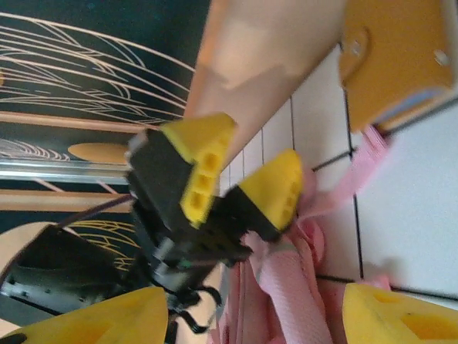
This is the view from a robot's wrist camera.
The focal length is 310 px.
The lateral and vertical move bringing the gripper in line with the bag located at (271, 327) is 1 inch right and 6 inches down.
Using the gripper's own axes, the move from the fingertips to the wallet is 3 inches right, 2 inches up and 5 inches forward.
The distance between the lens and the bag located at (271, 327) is 10 inches.
